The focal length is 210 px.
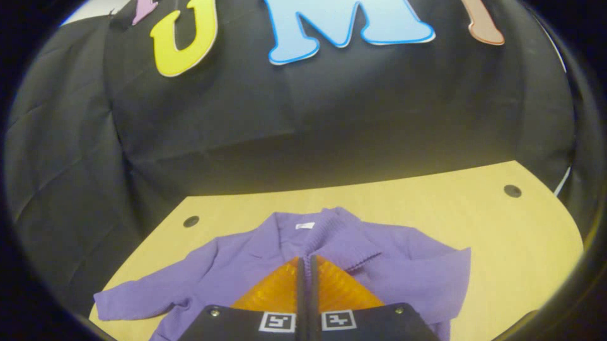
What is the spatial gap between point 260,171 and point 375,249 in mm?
368

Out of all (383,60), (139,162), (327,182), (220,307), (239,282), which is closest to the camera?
(220,307)

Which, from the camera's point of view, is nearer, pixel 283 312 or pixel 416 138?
pixel 283 312

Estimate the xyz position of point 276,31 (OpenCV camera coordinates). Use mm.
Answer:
(-61, -348, 343)

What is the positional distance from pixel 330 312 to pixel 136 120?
2.770 feet

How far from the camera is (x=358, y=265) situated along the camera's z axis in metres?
0.24

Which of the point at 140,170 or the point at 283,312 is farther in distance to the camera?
the point at 140,170

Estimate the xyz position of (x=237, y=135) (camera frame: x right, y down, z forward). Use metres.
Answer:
(-0.168, -0.100, 0.488)

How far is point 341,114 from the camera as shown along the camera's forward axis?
0.41m

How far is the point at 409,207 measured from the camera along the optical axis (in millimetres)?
362

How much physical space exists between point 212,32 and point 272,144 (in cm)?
38.2

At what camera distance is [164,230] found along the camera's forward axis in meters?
0.47

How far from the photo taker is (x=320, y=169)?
49.5cm

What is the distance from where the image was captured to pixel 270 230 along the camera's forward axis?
0.39 meters

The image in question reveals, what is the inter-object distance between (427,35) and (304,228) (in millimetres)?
511

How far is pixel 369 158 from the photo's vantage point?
1.483 ft

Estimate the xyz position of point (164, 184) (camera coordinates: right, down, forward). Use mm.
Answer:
(-553, 65, 666)

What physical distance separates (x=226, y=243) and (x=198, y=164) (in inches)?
12.36

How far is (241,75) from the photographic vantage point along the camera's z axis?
0.41m

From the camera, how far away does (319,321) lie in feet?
0.21

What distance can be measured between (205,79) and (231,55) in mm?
100

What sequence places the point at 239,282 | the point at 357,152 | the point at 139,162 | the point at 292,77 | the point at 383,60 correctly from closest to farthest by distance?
the point at 239,282, the point at 383,60, the point at 292,77, the point at 357,152, the point at 139,162

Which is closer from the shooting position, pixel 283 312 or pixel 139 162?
pixel 283 312
